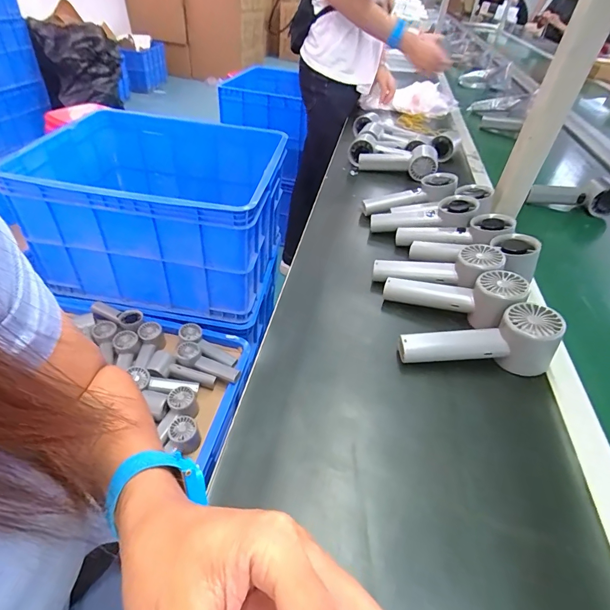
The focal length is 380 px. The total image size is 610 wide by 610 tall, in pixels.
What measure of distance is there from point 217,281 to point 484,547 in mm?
777

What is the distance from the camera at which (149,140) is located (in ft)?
3.91

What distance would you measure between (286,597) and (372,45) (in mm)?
1212

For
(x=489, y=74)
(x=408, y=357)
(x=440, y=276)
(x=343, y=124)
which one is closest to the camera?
(x=408, y=357)

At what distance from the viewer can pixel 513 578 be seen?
0.28 m

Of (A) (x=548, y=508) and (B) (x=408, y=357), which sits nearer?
(A) (x=548, y=508)

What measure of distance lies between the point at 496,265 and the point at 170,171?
3.599 feet

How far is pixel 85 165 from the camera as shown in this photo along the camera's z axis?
1.25 m

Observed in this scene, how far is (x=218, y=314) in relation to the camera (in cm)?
100.8

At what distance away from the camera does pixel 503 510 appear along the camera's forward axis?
31.6cm

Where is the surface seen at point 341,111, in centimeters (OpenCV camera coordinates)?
(10.3, -56.1, 111.9)

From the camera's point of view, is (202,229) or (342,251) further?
(202,229)

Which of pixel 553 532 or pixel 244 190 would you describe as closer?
pixel 553 532

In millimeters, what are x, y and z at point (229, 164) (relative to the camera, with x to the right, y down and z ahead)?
(-241, -445, 1213)

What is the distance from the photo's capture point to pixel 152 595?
0.455 ft

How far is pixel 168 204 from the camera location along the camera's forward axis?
0.81m

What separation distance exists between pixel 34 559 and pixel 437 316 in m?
0.44

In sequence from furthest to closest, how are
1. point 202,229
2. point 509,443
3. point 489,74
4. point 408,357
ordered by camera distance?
point 489,74 > point 202,229 > point 408,357 > point 509,443

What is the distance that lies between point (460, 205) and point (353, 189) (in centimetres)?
23.4

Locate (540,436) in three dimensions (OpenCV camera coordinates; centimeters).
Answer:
(22.0, 12.2, 36.1)

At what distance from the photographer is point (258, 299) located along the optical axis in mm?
1098

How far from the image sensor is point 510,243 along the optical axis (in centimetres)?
52.0

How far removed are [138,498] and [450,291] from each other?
0.41 m
